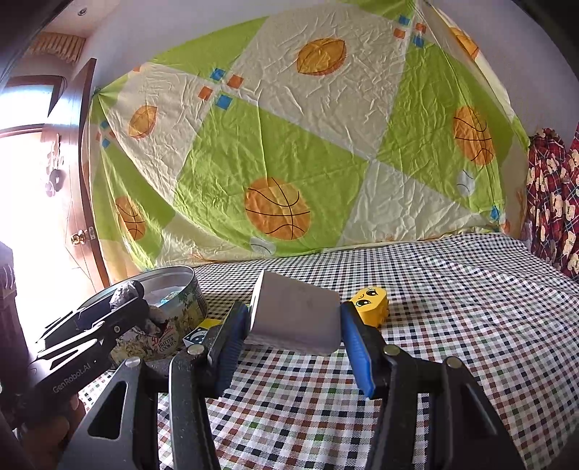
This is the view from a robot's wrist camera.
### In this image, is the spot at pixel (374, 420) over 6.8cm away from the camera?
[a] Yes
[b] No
[a] Yes

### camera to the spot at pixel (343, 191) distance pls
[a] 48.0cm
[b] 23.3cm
[a] 48.0cm

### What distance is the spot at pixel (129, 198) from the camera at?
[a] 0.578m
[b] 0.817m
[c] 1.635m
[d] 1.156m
[a] 0.578m

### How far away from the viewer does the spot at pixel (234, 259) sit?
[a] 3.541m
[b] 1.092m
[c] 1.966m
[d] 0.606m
[d] 0.606m

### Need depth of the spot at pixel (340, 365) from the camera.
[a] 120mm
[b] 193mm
[b] 193mm

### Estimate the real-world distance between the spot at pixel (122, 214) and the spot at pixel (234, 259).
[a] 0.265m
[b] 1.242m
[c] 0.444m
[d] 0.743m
[c] 0.444m

